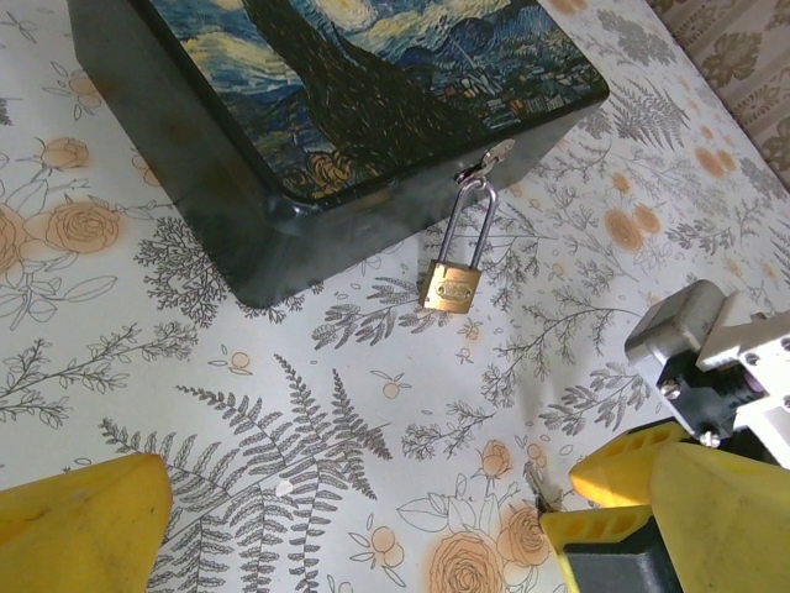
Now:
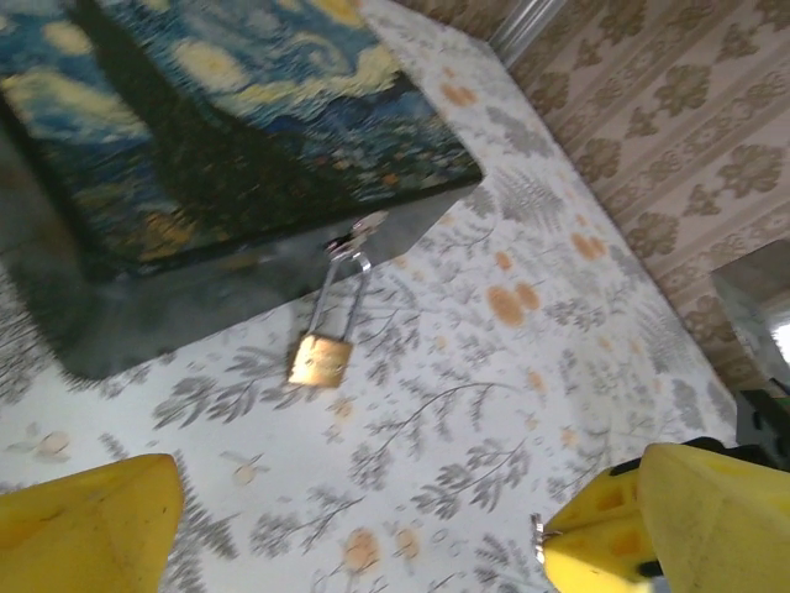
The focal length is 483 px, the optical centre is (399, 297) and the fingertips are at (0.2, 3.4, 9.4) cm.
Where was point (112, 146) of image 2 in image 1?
[275, 94]
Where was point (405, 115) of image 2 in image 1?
[525, 33]
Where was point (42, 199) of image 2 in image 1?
[229, 148]
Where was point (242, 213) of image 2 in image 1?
[388, 149]
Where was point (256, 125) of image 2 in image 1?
[389, 60]
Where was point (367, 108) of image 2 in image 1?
[488, 29]
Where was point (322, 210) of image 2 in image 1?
[458, 141]
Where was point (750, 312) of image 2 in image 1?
out of view
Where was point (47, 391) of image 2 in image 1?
[229, 317]
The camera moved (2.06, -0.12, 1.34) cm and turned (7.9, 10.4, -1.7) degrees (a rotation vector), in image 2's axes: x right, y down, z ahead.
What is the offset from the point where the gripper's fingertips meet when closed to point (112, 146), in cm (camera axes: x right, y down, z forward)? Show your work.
Same point in image 1: (275, 94)
Lens distortion: small
Corrected for the turn = (275, 94) rotated by (-7.9, -10.4, 1.7) degrees = (190, 154)
Shift in x = 190 - 112 = 78 px
Pixels from centre = 190 - 399 = -209 px
Depth = (focal length * move right - pixels from centre * move ahead) / shift = (483 * 2.06 - (-209) * 1.34) / 78 = (994.98 - (-280.06)) / 78 = 1275.04 / 78 = 16.3 cm
Right of the camera ≈ -9.8 cm
Down from the camera ≈ -5.2 cm
Offset = (right, down, depth) - fingertips = (-9.8, -5.2, 16.3) - (0.2, 3.4, 9.4) = (-10.0, -8.6, 6.9) cm
Between the fingers? no
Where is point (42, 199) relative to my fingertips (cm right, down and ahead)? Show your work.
Same point in image 1: (229, 148)
Lens distortion: small
Corrected for the turn = (229, 148) rotated by (-7.9, -10.4, 1.7) degrees = (134, 203)
Shift in x = 134 - 42 = 92 px
Pixels from centre = 134 - 399 = -265 px
Depth = (focal length * move right - pixels from centre * move ahead) / shift = (483 * 2.06 - (-265) * 1.34) / 92 = (994.98 - (-355.1)) / 92 = 1350.08 / 92 = 14.7 cm
Right of the camera = (x - centre x) * depth / focal length = (42 - 399) * 14.7 / 483 = -10.9 cm
Down from the camera = (y - centre y) * depth / focal length = (199 - 297) * 14.7 / 483 = -3.0 cm
Offset = (right, down, depth) - fingertips = (-10.9, -3.0, 14.7) - (0.2, 3.4, 9.4) = (-11.1, -6.4, 5.3) cm
Between the fingers? no
